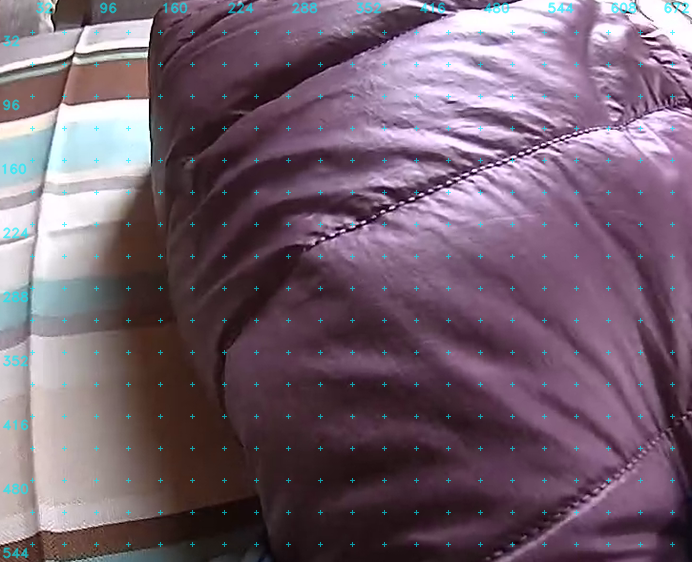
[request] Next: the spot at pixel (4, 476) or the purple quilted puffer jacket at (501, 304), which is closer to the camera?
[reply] the purple quilted puffer jacket at (501, 304)
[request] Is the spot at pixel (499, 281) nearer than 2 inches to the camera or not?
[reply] no
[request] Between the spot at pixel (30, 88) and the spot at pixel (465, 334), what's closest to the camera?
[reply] the spot at pixel (465, 334)
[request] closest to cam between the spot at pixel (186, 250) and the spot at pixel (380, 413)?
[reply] the spot at pixel (380, 413)
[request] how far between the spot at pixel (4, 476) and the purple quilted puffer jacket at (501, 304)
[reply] 5.7 inches
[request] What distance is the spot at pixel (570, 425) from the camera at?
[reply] 3.5 inches
